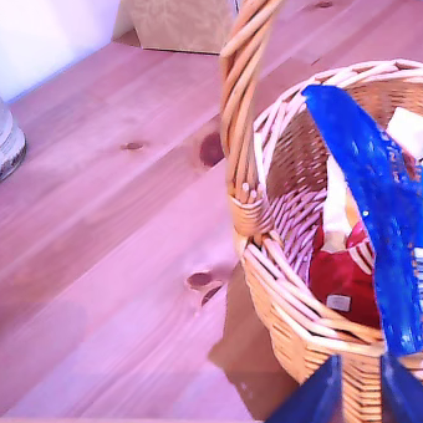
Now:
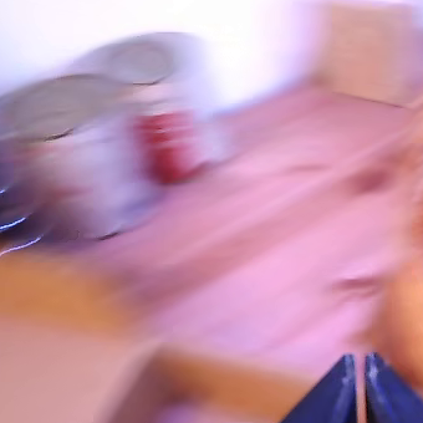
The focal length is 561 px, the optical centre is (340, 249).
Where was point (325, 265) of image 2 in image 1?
[169, 261]
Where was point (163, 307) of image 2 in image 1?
out of view
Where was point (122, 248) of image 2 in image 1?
out of view
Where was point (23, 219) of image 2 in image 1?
out of view
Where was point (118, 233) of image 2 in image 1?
out of view
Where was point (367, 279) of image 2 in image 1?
[221, 267]
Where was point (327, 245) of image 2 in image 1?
[168, 236]
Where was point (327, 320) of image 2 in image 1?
[182, 327]
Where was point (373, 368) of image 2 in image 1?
on the gripper
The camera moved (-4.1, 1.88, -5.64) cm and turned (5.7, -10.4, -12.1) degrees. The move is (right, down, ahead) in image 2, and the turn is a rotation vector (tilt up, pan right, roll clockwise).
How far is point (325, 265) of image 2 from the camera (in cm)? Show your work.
In image 1: (169, 261)
Lens distortion: small
Without the rotation = (169, 261) rotated by (-5.7, 10.4, 12.1) degrees = (270, 291)
Disparity in x = 270 − 325 = -55 px
Pixels from centre = 270 − 340 = -70 px
Depth = (focal length × move right − pixels from centre × move ahead) / disparity = (561 × (-4.1) − (-70) × (-5.64)) / (-55) = (-2300.1 − 394.8) / (-55) = -2694.9 / (-55) = 49.0 cm
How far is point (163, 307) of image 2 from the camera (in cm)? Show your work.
In image 1: out of view, so can't triangulate
Depth ≈ 47.2 cm
